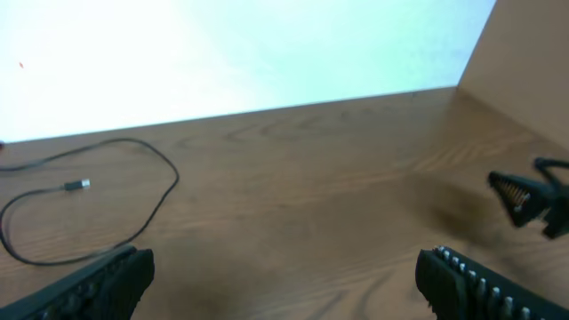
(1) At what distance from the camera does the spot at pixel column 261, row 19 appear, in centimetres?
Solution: Relative to the camera, the spot at pixel column 261, row 19 sits at a depth of 66.1 centimetres.
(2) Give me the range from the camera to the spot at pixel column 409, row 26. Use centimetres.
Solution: The estimated depth of the spot at pixel column 409, row 26 from the camera is 82.7 centimetres.
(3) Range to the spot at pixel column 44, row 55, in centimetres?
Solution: Looking through the camera, the spot at pixel column 44, row 55 is about 55.1 centimetres away.
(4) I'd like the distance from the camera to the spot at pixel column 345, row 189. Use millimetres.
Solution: Seen from the camera, the spot at pixel column 345, row 189 lies at a depth of 604 millimetres.
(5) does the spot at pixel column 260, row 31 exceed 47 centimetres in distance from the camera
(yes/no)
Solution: yes
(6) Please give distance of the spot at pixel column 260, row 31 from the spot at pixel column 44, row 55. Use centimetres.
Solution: A straight line from the spot at pixel column 260, row 31 to the spot at pixel column 44, row 55 would be 43.9 centimetres long.
